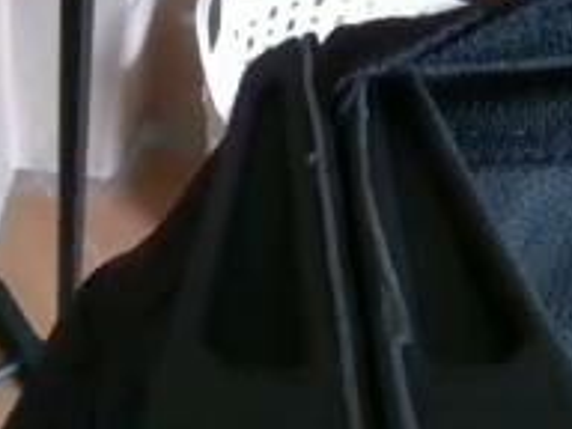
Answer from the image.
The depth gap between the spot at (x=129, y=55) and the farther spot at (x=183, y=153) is 0.8 feet.
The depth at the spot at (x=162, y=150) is 4.5 feet.
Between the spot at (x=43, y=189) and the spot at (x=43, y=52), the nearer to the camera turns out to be the spot at (x=43, y=52).
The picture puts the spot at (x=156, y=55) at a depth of 4.0 feet.
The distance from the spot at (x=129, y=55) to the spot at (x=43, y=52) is 0.3 feet.
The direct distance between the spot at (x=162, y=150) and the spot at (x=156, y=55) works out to 0.7 feet.
